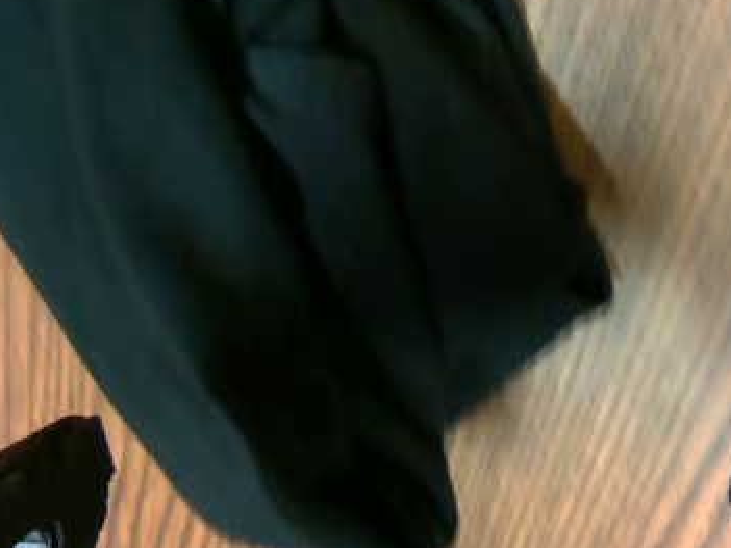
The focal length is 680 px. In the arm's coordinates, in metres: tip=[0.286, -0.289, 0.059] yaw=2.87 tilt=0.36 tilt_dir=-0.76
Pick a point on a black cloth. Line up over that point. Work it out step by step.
Black cloth: pixel (230, 65)
Spot straight below the gripper: (508, 296)
Gap right in the picture ≈ -0.064 m
Gap up in the picture ≈ 0.050 m
Picture right, in the arm's axes = (cos(yaw), sin(yaw)) = (cos(2.87), sin(2.87)) = (-0.963, 0.268)
Picture up, in the arm's axes = (-sin(yaw), cos(yaw)) = (-0.268, -0.963)
Move = gap right · picture right + gap up · picture up = -0.064 · (-0.963, 0.268) + 0.050 · (-0.268, -0.963) = (0.048, -0.065) m
New position = tip + move = (0.286, -0.289) + (0.048, -0.065) = (0.334, -0.354) m
Distance to move = √(0.048² + (-0.065)²) = 0.081 m
Lined up before the move (within 0.02 m)? 0.081 ≥ 0.02, so no
